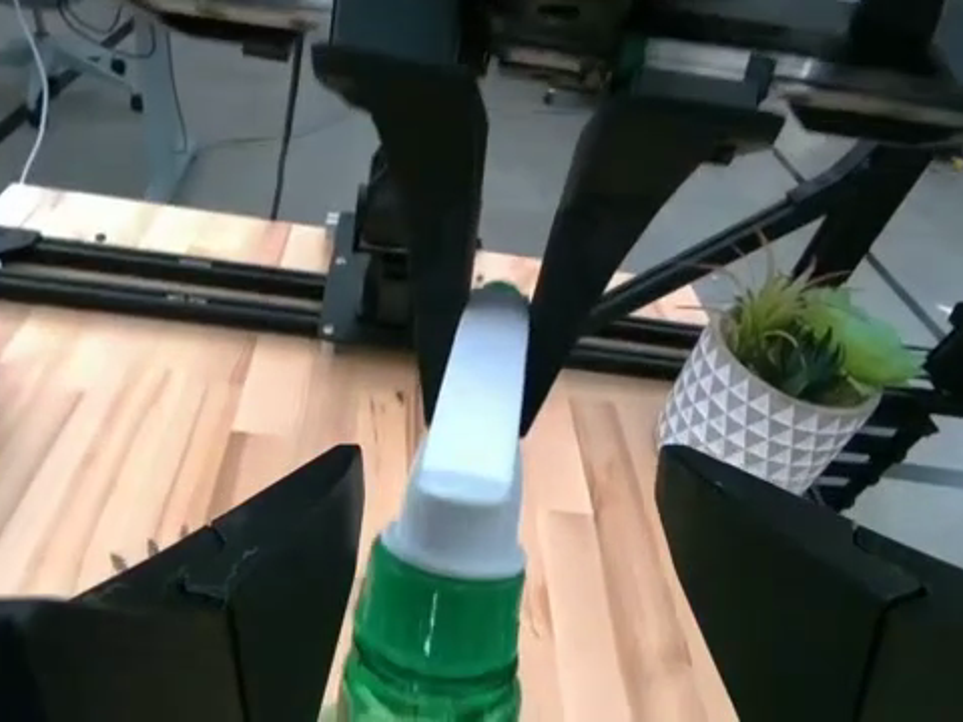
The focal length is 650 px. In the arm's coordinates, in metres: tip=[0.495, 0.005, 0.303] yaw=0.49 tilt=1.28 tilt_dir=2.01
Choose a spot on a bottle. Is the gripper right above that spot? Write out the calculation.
Bottle: pixel (432, 664)
Going straight down, the gripper lands at: (516, 479)
Offset right in the picture ≈ -0.011 m
Offset up in the picture ≈ -0.023 m
Picture right, in the arm's axes = (cos(yaw), sin(yaw)) = (cos(0.49), sin(0.49)) = (0.882, 0.471)
Picture up, in the arm's axes = (-sin(yaw), cos(yaw)) = (-0.471, 0.882)
Move = offset right × picture right + offset up × picture up = -0.011 × (0.882, 0.471) + (-0.023) × (-0.471, 0.882) = (0.001, -0.025) m
Goal = tip + move = (0.495, 0.005) + (0.001, -0.025) = (0.496, -0.020) m
Length of the move = √(0.001² + (-0.025)²) = 0.025 m
Lined up (within 0.02 m)? 0.025 ≥ 0.02, so no
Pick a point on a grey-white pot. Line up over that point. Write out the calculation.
Grey-white pot: pixel (775, 434)
Going straight down, the gripper lands at: (516, 479)
Offset right in the picture ≈ 0.253 m
Offset up in the picture ≈ 0.264 m
Picture right, in the arm's axes = (cos(yaw), sin(yaw)) = (cos(0.49), sin(0.49)) = (0.882, 0.471)
Picture up, in the arm's axes = (-sin(yaw), cos(yaw)) = (-0.471, 0.882)
Move = offset right × picture right + offset up × picture up = 0.253 × (0.882, 0.471) + 0.264 × (-0.471, 0.882) = (0.099, 0.352) m
Goal = tip + move = (0.495, 0.005) + (0.099, 0.352) = (0.594, 0.357) m
Length of the move = √(0.099² + 0.352²) = 0.366 m
Lined up before the move (within 0.02 m)? 0.366 ≥ 0.02, so no
